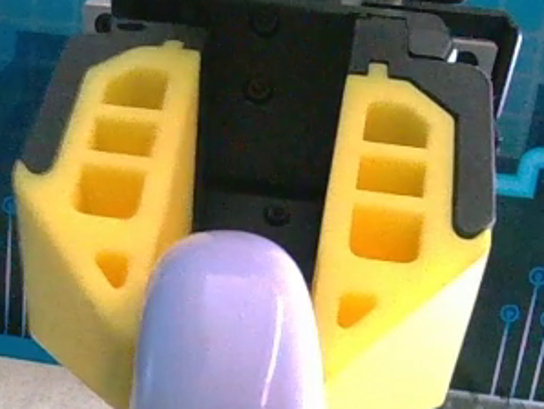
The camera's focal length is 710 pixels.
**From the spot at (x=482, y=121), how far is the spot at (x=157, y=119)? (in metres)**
Approx. 0.056m

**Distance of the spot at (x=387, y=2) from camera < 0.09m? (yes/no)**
No

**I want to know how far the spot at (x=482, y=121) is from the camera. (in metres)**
Approx. 0.126m

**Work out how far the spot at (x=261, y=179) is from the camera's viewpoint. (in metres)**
Approx. 0.168m

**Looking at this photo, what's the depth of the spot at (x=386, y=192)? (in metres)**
Approx. 0.122m

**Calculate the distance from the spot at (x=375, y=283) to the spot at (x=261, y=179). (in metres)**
Approx. 0.069m

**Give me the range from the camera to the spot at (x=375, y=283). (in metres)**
Approx. 0.103m

